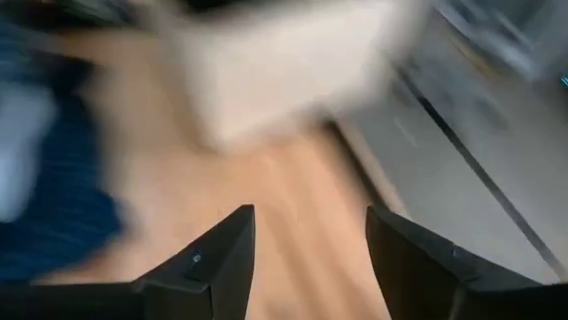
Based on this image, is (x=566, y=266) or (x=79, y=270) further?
(x=566, y=266)

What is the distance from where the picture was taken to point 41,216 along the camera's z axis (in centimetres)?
33.5

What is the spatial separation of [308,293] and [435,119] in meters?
1.93

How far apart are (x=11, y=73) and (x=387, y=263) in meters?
0.51

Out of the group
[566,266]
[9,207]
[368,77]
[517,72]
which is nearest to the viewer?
[9,207]

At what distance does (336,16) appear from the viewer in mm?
366

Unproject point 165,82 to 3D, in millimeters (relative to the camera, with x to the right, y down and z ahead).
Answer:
(-188, -124, 514)

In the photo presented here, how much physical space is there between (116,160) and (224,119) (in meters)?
0.15

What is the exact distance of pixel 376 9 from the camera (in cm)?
39.4

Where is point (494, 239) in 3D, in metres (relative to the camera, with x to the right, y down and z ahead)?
(1.044, 0.395, 1.567)

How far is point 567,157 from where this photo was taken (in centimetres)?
202.1

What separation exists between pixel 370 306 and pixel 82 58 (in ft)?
1.80

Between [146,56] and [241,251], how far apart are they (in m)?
0.55

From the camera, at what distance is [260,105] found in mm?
425

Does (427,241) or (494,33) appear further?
(494,33)

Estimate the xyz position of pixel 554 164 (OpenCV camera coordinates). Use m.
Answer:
(1.673, 0.031, 1.956)

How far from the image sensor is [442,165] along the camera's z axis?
5.857 ft

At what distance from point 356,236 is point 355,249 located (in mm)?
18

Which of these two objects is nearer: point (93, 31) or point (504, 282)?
point (504, 282)

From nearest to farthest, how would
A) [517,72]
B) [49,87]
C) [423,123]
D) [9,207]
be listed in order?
[9,207] → [49,87] → [423,123] → [517,72]

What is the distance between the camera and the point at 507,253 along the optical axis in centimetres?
153.2

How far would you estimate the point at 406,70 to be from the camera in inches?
87.30

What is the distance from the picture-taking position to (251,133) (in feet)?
1.55
